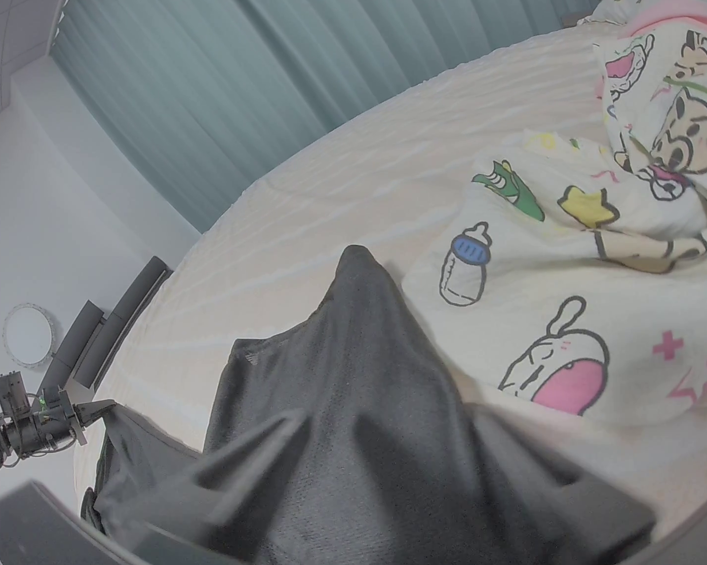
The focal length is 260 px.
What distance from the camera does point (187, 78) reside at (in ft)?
3.832

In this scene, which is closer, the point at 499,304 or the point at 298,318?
the point at 499,304

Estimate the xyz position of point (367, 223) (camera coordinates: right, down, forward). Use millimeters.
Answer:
(12, -53, 227)

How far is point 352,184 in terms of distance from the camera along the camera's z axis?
0.321m

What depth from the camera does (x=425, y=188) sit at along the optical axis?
0.684 feet

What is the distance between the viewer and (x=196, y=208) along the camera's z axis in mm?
2068

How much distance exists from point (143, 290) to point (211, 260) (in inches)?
74.45

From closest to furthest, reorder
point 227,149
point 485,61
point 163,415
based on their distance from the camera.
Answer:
point 163,415 < point 485,61 < point 227,149

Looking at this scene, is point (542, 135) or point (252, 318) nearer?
point (542, 135)

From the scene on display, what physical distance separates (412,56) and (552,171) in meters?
1.289

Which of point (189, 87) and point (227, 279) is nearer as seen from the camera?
point (227, 279)

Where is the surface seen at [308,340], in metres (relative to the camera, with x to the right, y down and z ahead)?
(-0.025, 0.032, 0.141)

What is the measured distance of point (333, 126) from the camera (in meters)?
1.267

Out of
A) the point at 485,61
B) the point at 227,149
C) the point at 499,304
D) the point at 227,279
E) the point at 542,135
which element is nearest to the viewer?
the point at 499,304

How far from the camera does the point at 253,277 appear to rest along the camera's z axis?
31.0cm

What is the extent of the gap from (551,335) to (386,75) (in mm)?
1367

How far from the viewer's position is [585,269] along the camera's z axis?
6.0 cm

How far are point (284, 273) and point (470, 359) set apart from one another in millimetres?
212

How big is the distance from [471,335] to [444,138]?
265mm

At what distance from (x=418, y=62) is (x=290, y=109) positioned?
72.4 centimetres

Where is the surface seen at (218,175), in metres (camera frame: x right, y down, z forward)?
(-1.028, -0.794, 1.736)

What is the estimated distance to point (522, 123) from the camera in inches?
7.51

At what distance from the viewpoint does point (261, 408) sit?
0.452 feet
